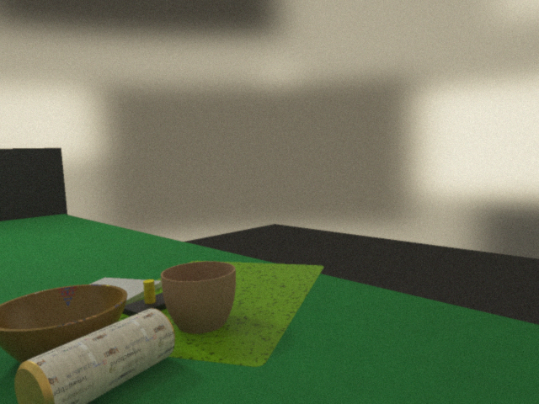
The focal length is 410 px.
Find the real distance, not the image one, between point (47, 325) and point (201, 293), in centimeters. 19.0 cm.
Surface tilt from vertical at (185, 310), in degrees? 11 degrees.
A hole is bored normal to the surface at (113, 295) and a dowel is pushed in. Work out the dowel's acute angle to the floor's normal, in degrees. 70 degrees.
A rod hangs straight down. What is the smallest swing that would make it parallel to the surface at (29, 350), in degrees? 29 degrees.
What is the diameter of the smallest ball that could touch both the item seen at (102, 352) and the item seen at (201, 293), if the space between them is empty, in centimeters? 4.0 cm.
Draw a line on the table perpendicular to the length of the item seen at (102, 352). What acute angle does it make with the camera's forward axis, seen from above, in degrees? 57 degrees.
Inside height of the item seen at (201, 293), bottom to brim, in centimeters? 6.3 cm.
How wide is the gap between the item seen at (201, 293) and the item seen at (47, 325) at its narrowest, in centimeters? 4.0 cm.
